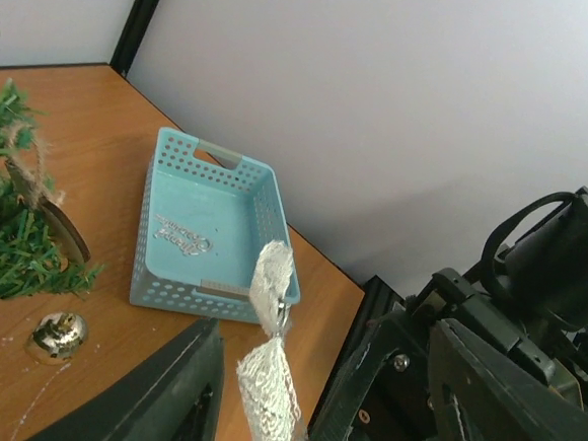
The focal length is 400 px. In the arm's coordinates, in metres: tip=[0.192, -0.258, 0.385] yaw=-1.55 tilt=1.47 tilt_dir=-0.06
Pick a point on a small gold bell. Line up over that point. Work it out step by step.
Small gold bell: at (50, 332)
Where the gripper would land: below the picture
Gap right in the picture ~ -0.076 m
Gap up in the picture ~ 0.120 m
Picture right, in the arm's axes = (cos(yaw), sin(yaw)) = (cos(-1.55), sin(-1.55)) = (0.021, -1.000)
Picture up, in the arm's axes = (-sin(yaw), cos(yaw)) = (1.000, 0.021)
Move = gap right * picture right + gap up * picture up = -0.076 * (0.021, -1.000) + 0.120 * (1.000, 0.021) = (0.118, 0.079) m
New position = tip + move = (0.192, -0.258) + (0.118, 0.079) = (0.310, -0.179) m
Length of the move = sqrt(0.118**2 + 0.079**2) = 0.142 m
Lined up before the move (within 0.02 m)? 0.142 >= 0.02, so no
